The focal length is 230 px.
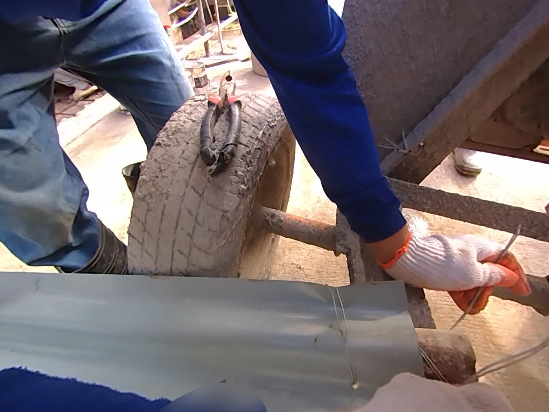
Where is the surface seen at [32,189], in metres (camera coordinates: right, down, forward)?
(-0.389, -0.026, 0.376)

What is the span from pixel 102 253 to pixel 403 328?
21.27 inches

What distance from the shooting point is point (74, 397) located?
0.373ft

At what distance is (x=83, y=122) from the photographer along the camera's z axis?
1145 mm

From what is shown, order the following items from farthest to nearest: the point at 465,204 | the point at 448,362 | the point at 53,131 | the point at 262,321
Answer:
the point at 53,131 → the point at 465,204 → the point at 262,321 → the point at 448,362

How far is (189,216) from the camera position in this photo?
0.34m

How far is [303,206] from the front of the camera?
1.07 meters

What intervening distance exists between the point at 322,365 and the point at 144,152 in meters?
1.65

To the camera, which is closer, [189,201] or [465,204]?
[189,201]

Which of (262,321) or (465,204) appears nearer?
(262,321)

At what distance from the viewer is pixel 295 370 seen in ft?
0.85

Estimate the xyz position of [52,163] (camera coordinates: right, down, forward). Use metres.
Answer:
(-0.381, -0.073, 0.402)

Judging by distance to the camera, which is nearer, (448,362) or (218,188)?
(448,362)

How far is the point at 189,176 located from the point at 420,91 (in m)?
0.37

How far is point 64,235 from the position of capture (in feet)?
1.39

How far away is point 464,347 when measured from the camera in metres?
0.23

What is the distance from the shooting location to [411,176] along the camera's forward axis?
44.5cm

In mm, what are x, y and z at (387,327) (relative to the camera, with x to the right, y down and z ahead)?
(121, 130, 252)

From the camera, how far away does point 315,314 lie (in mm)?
284

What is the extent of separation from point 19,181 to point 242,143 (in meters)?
0.35

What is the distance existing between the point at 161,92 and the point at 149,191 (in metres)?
0.26

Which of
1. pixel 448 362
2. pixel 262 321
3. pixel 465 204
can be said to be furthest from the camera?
pixel 465 204

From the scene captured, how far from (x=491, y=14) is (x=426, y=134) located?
143 mm
